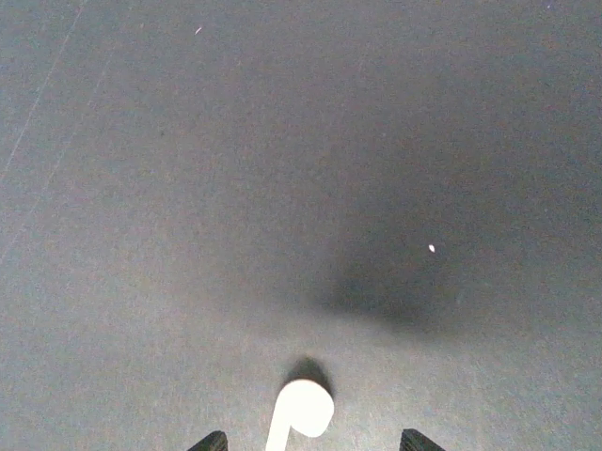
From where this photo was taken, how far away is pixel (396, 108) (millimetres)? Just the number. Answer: 145
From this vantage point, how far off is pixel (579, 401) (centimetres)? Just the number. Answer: 13.3
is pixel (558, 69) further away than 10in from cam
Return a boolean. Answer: False
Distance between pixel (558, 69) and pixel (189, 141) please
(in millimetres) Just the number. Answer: 134
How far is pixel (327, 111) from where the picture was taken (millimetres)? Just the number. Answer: 148
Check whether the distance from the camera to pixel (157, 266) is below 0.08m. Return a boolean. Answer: False
